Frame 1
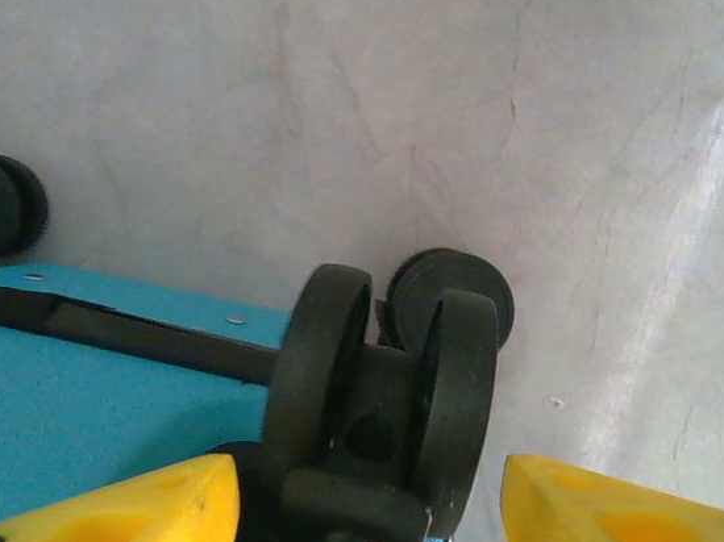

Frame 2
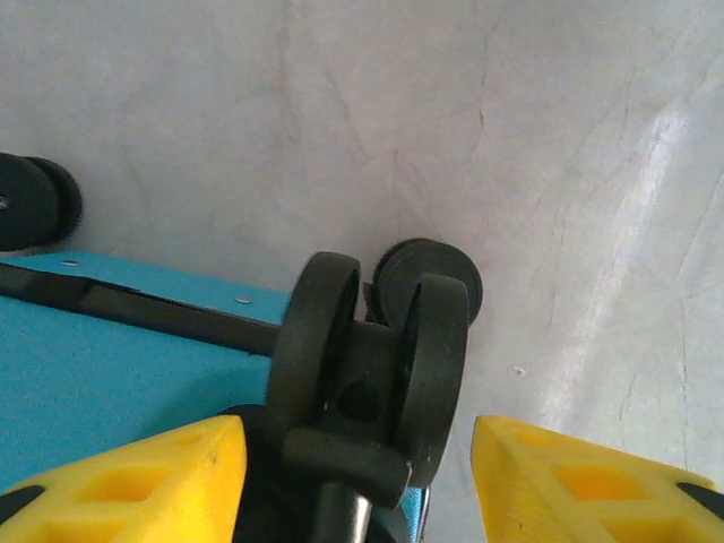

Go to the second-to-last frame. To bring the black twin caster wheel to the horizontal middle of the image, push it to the right.
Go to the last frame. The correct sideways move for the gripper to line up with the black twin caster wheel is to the left.
